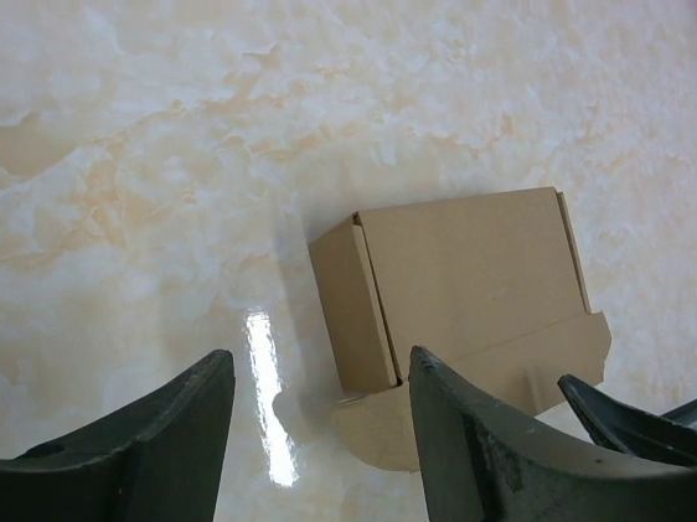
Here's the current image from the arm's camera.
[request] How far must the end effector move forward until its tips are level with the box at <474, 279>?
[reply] Around 11.0 cm forward.
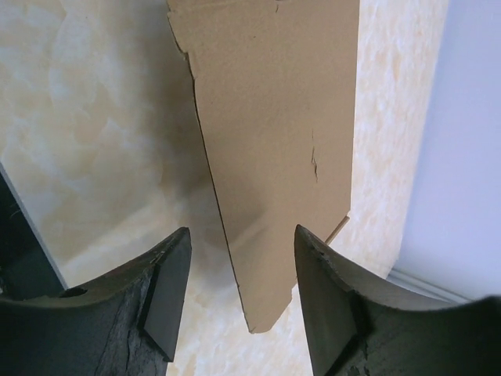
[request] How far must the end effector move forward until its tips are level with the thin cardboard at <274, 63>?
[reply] Around 5.2 cm forward.
